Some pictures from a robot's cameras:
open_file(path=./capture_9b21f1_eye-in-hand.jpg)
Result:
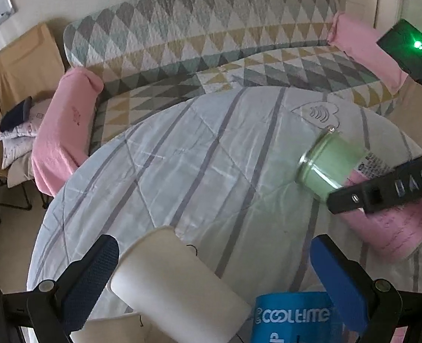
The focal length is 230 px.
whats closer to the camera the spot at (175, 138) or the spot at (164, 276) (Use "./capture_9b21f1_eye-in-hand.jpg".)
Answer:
spot at (164, 276)
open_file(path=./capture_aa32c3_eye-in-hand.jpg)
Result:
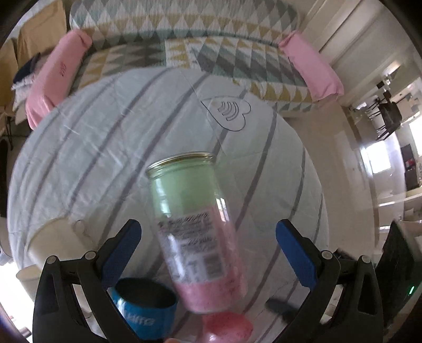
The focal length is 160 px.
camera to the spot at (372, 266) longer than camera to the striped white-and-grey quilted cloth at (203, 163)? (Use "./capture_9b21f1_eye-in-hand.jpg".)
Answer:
No
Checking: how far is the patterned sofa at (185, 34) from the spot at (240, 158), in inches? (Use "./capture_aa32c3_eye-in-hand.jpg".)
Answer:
39.4
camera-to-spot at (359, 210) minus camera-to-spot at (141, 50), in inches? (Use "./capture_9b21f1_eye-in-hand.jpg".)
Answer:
-32.1
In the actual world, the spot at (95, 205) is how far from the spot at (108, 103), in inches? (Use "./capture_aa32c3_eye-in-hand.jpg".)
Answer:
5.4
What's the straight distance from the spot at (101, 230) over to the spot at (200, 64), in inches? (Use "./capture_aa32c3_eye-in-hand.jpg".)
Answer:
31.2
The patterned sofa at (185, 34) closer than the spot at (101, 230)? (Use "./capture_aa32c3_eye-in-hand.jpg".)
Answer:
No
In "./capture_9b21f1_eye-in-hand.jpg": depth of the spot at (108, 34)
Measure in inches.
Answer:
34.6
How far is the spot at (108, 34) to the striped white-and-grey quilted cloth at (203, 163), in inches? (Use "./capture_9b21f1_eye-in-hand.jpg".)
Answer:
39.9
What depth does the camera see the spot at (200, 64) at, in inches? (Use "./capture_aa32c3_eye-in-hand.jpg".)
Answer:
26.1
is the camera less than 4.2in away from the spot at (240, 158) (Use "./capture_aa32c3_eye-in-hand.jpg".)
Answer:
No
